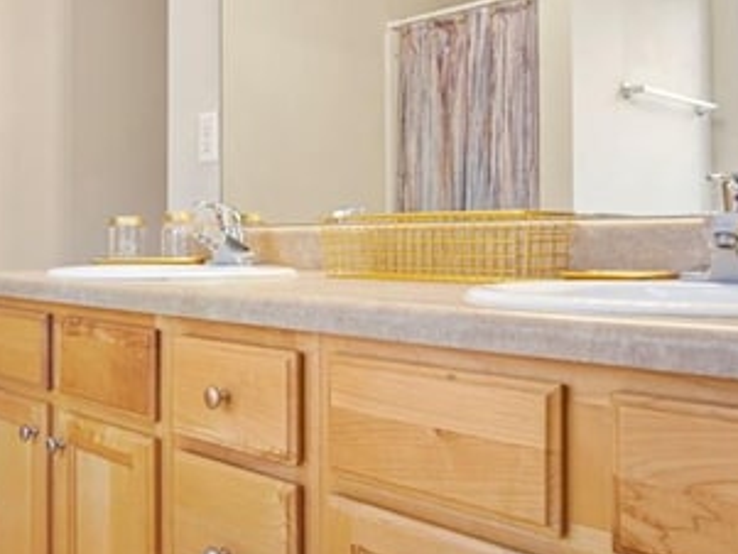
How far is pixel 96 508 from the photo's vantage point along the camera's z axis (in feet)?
4.53

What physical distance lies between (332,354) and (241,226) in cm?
104

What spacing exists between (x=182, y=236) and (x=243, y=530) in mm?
1077

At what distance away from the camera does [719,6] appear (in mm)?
1306

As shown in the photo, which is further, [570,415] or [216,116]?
[216,116]

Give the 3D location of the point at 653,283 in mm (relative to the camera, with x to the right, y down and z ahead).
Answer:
(364, 6, 1197)

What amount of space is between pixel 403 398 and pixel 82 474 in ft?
2.38

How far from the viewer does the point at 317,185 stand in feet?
6.40

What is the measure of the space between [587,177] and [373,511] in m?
0.74

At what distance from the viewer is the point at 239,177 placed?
2115mm

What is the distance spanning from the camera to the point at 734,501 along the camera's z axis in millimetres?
709

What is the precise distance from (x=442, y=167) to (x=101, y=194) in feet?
5.35

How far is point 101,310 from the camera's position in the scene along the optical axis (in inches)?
54.1

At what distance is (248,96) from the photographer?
2085mm

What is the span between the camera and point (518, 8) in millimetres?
1570

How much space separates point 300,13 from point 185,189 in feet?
1.87

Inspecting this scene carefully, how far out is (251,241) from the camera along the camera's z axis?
80.4 inches

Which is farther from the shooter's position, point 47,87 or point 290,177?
point 47,87

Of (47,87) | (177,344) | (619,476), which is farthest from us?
(47,87)

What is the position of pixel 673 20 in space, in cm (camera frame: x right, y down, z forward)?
(44, -38, 135)

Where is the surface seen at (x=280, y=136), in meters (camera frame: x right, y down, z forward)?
(-0.21, -0.33, 2.03)

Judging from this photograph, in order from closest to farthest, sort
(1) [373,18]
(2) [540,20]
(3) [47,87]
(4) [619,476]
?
(4) [619,476] → (2) [540,20] → (1) [373,18] → (3) [47,87]
